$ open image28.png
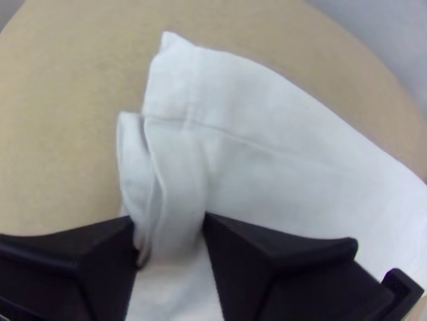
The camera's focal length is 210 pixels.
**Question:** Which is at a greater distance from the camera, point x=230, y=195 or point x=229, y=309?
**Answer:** point x=230, y=195

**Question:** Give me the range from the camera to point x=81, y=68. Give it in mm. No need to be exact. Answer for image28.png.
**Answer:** 118

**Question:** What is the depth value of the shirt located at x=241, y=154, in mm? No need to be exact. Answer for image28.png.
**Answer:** 125

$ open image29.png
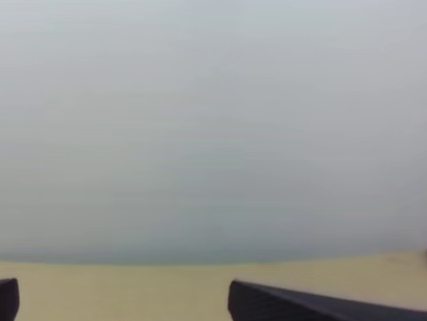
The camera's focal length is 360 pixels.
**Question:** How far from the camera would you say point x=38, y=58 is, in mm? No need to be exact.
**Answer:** 501

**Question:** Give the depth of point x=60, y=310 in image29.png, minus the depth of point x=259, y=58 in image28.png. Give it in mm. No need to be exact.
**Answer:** 216

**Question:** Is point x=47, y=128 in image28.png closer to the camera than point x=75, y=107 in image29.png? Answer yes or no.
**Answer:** Yes

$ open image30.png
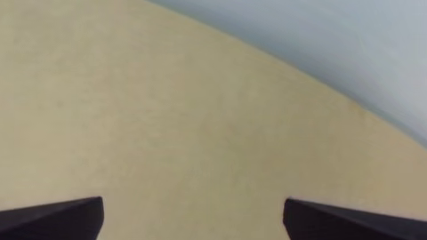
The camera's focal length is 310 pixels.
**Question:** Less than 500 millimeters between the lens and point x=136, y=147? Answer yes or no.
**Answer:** Yes

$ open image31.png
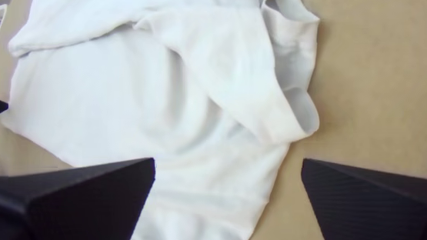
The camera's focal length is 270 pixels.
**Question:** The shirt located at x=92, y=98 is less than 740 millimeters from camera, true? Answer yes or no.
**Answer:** Yes

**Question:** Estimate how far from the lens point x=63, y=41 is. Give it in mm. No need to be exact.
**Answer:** 395

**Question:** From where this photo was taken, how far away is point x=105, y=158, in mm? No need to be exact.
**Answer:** 322

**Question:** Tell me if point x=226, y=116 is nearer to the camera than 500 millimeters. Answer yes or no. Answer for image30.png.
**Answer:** Yes

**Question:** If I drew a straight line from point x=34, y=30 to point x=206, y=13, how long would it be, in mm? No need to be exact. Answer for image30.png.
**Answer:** 245

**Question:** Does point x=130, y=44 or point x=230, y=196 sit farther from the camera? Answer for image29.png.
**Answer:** point x=230, y=196

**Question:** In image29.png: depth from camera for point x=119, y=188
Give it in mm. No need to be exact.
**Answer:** 569

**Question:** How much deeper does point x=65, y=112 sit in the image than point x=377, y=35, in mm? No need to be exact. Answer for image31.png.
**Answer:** 137

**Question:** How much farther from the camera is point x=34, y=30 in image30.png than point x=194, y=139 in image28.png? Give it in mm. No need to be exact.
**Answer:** 221

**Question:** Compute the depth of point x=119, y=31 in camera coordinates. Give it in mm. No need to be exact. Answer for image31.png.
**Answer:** 346

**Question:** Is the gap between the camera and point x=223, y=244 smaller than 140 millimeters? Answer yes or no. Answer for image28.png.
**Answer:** Yes

